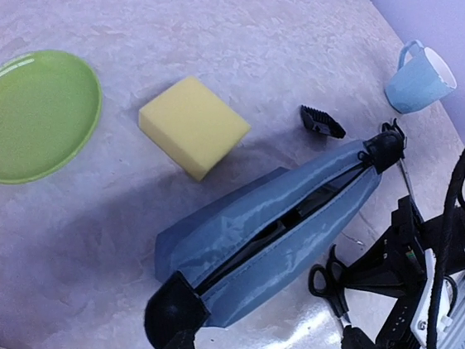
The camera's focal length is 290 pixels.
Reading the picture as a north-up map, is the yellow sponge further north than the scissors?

Yes.

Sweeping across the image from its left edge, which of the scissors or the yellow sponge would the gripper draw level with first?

The yellow sponge.

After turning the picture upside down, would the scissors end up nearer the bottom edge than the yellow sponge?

No.

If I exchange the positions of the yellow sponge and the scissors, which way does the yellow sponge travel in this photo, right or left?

Right.

